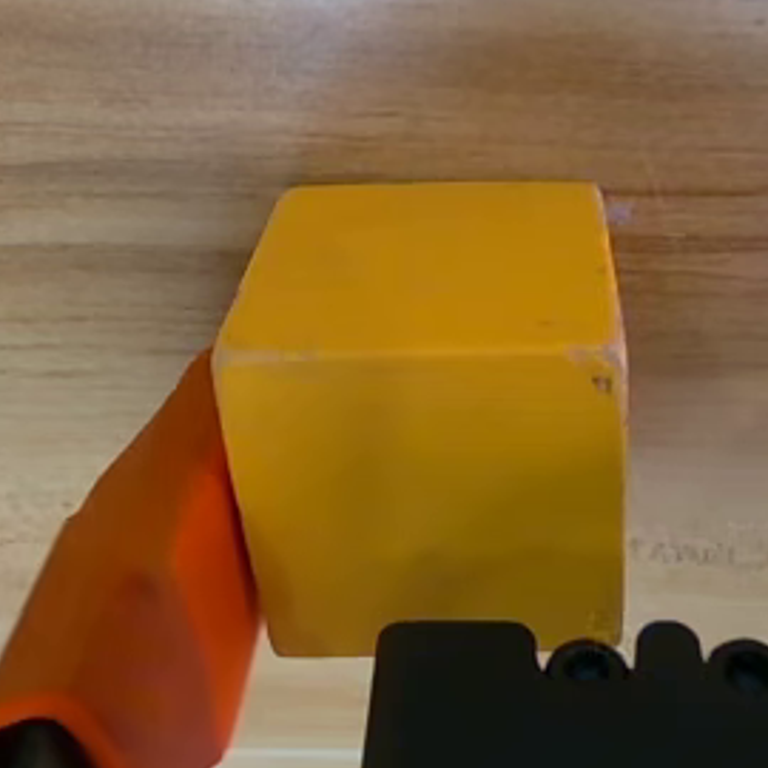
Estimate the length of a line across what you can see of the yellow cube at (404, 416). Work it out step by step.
Actual size ≈ 3.8 cm
Opposite edges: (223, 426), (623, 406)
Apparent size = sqrt((623 - 223)^2 + (426 - 406)^2) = 400 px
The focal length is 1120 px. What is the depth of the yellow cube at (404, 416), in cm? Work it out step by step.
Distance = focal length * actual size / apparent size = 1120 * 3.8 / 400 = 10.6 cm
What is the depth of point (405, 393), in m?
0.105
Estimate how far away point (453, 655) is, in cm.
8.0
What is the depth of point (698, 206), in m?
0.140
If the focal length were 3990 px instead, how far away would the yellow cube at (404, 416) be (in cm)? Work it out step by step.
Distance = focal length * actual size / apparent size = 3990 * 3.8 / 400 = 37.9 cm
